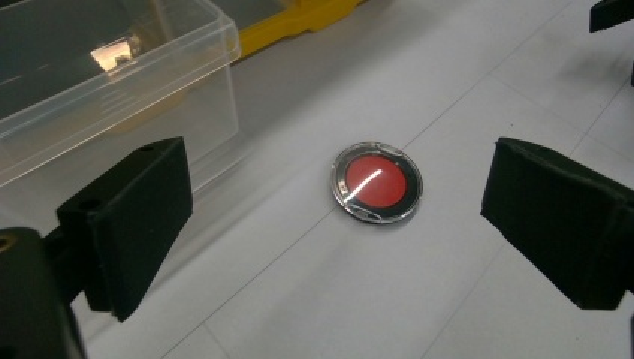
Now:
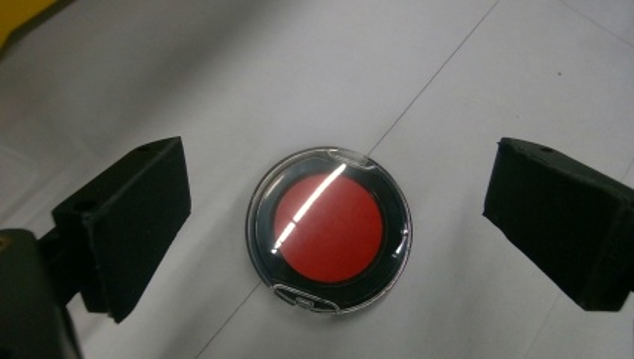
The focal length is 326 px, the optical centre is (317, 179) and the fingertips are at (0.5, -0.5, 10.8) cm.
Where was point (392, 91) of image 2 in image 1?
[413, 122]
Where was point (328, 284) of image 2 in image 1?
[376, 207]
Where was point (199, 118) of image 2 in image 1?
[303, 125]
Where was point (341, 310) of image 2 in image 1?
[382, 220]
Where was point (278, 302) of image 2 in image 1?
[346, 218]
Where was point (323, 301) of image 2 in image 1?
[373, 214]
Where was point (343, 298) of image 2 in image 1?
[383, 214]
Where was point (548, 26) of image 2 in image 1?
[504, 99]
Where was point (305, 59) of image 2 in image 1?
[364, 101]
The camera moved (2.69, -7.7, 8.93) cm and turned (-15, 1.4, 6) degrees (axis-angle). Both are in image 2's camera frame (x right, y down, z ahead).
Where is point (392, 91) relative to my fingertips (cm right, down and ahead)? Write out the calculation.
In image 1: (413, 122)
Lens distortion: small
Corrected for the turn = (413, 122) rotated by (15, -1.4, -6) degrees = (401, 18)
Shift in y = 18 − 91 = -73 px
Pixels from centre = 18 − 179 = -161 px
Depth = (focal length × move down − pixels from centre × move ahead) / shift = (326 × (-7.7) − (-161) × 8.93) / (-73) = (-2510.2 − (-1437.73)) / (-73) = -1072.47 / (-73) = 14.7 cm
Right of the camera = (x − centre x) × depth / focal length = (392 − 317) × 14.7 / 326 = 3.4 cm
Down from the camera = (y − centre y) × depth / focal length = (91 − 179) × 14.7 / 326 = -4.0 cm
Offset = (right, down, depth) − fingertips = (3.4, -4.0, 14.7) − (0.5, -0.5, 10.8) = (2.9, -3.5, 3.9) cm
Between the fingers? no
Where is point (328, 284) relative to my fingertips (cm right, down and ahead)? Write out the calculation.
In image 1: (376, 207)
Lens distortion: small
Corrected for the turn = (376, 207) rotated by (15, -1.4, -6) degrees = (367, 115)
Shift in y = 115 − 284 = -169 px
Pixels from centre = 115 − 179 = -64 px
Depth = (focal length × move down − pixels from centre × move ahead) / shift = (326 × (-7.7) − (-64) × 8.93) / (-169) = (-2510.2 − (-571.52)) / (-169) = -1938.68 / (-169) = 11.5 cm
Right of the camera = (x − centre x) × depth / focal length = (328 − 317) × 11.5 / 326 = 0.4 cm
Down from the camera = (y − centre y) × depth / focal length = (284 − 179) × 11.5 / 326 = 3.7 cm
Offset = (right, down, depth) − fingertips = (0.4, 3.7, 11.5) − (0.5, -0.5, 10.8) = (-0.1, 4.2, 0.7) cm
Between the fingers? no
